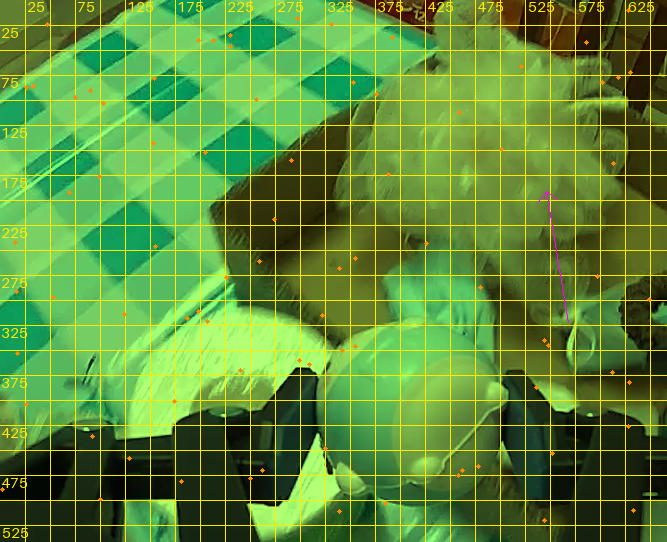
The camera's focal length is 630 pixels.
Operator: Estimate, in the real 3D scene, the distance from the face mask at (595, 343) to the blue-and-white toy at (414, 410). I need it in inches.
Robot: 8.7 in
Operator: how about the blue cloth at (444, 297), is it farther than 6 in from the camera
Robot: yes
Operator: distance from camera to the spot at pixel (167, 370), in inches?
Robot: 10.4 in
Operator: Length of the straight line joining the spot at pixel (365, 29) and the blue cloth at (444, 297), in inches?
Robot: 13.1 in
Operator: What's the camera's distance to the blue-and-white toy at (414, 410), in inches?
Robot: 4.9 in
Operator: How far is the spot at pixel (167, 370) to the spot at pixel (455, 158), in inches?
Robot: 7.1 in
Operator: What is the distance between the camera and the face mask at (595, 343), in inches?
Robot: 12.2 in
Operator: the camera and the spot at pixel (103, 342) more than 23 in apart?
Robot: no
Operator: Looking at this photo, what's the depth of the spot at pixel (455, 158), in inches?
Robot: 12.7 in
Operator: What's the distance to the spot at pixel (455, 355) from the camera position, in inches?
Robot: 5.2 in
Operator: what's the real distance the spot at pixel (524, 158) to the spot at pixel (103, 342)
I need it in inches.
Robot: 11.1 in
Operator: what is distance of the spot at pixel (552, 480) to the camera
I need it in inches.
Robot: 4.0 in
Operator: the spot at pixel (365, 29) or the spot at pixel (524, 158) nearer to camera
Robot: the spot at pixel (524, 158)
